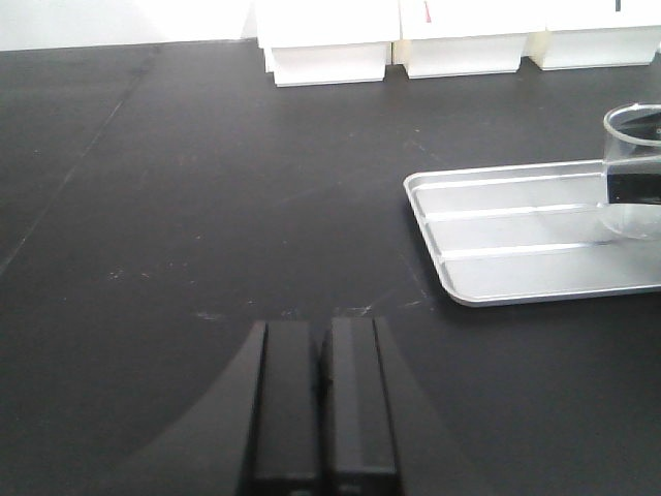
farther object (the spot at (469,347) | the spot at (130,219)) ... The spot at (130,219)
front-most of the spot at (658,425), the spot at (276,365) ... The spot at (276,365)
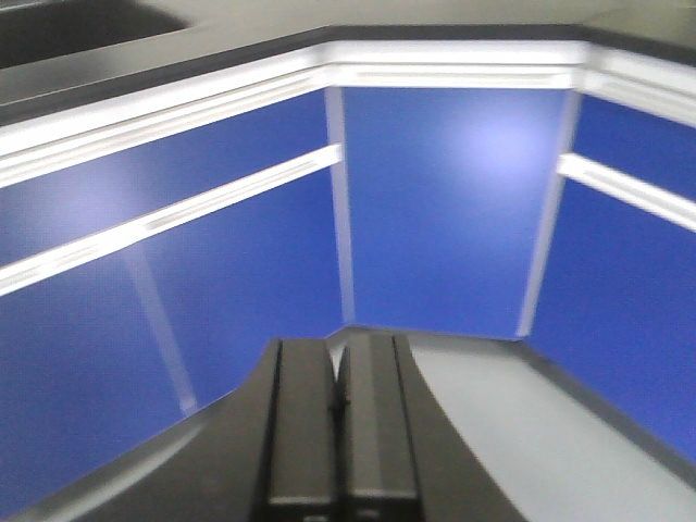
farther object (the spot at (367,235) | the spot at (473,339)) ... The spot at (473,339)
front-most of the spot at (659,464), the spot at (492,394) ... The spot at (659,464)
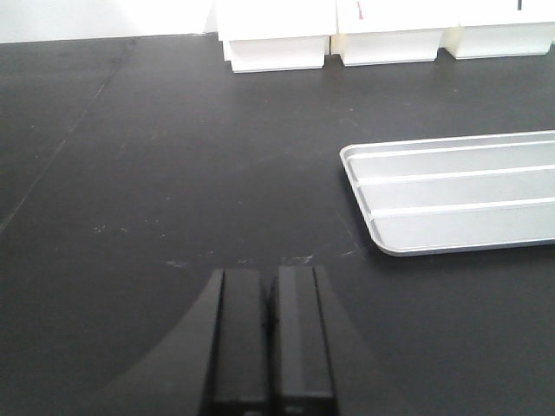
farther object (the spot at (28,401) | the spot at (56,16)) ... The spot at (56,16)
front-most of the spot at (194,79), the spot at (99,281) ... The spot at (99,281)
